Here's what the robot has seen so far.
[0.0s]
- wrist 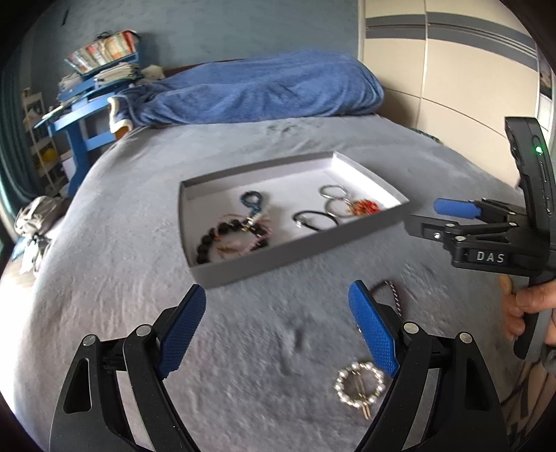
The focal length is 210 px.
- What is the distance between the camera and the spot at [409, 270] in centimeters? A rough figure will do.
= 21
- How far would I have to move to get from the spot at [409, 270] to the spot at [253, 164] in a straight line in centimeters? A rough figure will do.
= 28
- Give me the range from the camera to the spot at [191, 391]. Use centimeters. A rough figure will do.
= 12
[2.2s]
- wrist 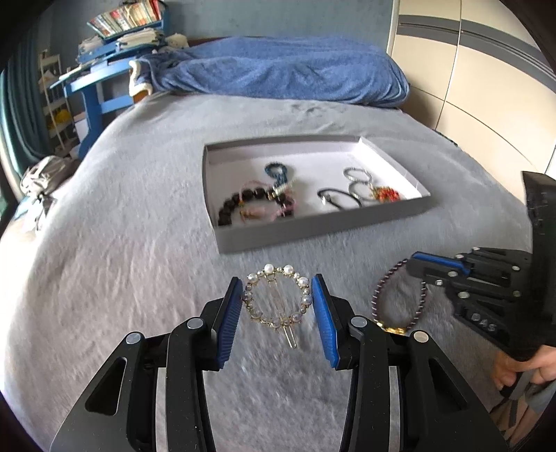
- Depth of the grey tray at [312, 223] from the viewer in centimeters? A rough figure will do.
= 20
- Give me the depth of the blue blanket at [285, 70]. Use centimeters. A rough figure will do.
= 77
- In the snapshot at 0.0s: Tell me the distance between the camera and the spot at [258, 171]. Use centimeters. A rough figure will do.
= 35
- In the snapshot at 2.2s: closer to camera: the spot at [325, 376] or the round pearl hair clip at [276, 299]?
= spot at [325, 376]
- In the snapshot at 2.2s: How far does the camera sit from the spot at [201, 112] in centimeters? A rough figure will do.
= 55
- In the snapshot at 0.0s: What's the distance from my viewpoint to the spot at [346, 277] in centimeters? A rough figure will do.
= 21
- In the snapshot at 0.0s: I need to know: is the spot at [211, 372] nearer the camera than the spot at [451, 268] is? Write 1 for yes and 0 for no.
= 1
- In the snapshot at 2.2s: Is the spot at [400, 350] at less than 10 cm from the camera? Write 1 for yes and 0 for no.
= 1
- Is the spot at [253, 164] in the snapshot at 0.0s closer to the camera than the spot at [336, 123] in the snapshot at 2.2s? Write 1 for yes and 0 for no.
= 1
